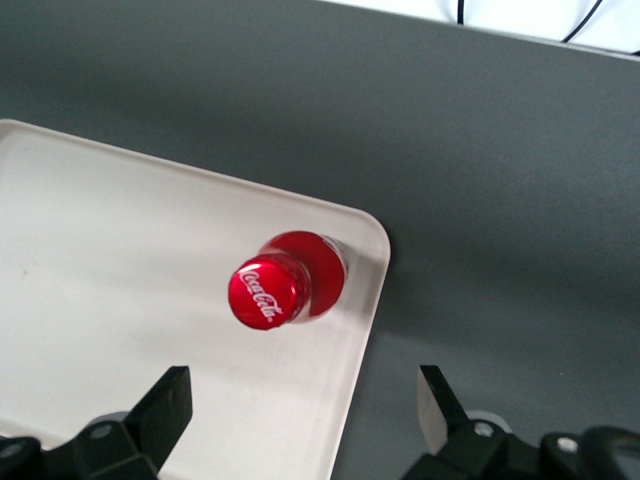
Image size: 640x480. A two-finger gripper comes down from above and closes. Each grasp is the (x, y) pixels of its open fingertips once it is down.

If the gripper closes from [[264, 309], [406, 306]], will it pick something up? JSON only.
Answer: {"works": false, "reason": "finger_hits_object"}

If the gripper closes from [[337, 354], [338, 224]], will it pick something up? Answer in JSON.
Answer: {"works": false, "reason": "misses"}

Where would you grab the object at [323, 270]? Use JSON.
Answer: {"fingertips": [[265, 229], [323, 326]]}

